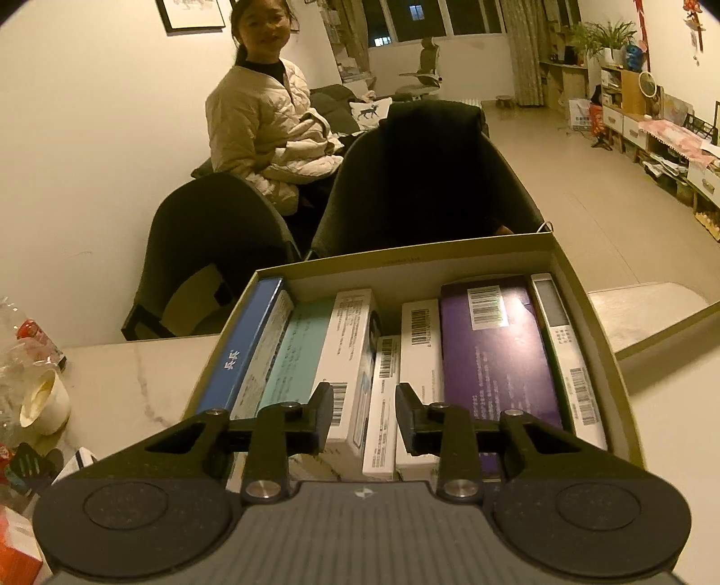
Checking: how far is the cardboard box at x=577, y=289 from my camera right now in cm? 18.3
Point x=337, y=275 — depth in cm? 26.6
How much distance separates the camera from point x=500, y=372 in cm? 18.4
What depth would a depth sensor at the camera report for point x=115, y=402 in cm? 37.1
